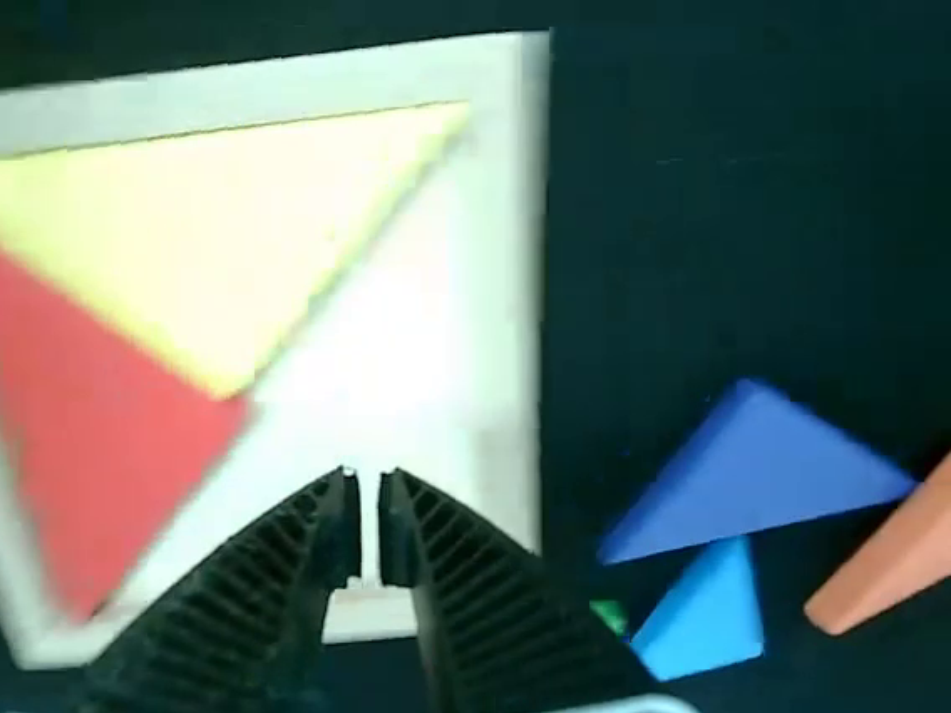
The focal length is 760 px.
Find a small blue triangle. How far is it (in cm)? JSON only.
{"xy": [709, 611], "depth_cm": 17.6}
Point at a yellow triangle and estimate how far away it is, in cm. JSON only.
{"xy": [216, 235], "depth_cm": 14.1}
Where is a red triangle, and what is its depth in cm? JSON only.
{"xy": [66, 404], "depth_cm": 15.8}
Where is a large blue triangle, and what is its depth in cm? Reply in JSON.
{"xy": [742, 471], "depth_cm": 16.1}
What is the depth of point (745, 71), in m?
0.134
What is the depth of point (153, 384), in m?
0.155
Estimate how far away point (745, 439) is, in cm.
15.8
